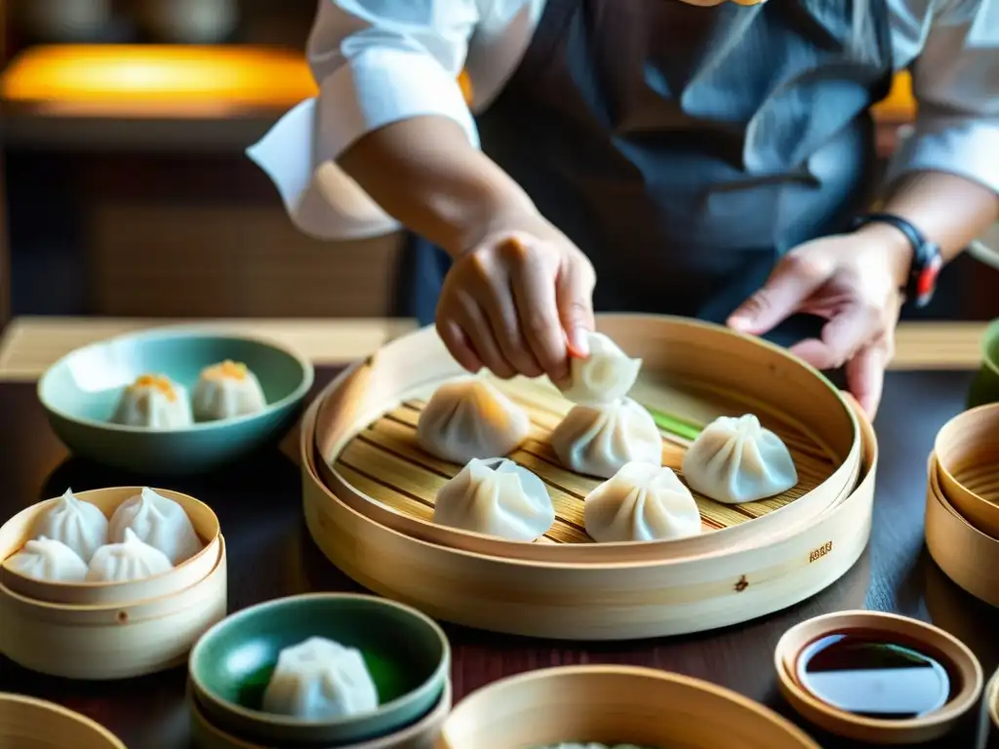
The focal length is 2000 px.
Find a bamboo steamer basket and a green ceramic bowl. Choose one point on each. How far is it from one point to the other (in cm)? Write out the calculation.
Bamboo steamer basket: at (586, 584), depth ≈ 98.2 cm
Green ceramic bowl: at (179, 362), depth ≈ 131.0 cm
Gap across the image ≈ 27.6 cm
Depth gap = 131.0 − 98.2 = 32.8 cm
Total distance = √(gap across the image² + depth gap²) = √(27.6² + 32.8²) = 42.9 cm
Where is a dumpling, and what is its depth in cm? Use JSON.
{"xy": [496, 501], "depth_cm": 105.5}
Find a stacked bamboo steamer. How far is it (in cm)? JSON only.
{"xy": [595, 571], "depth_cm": 97.8}
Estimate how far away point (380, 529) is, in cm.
101.3
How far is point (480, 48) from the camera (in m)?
1.35
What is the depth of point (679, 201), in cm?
136.9
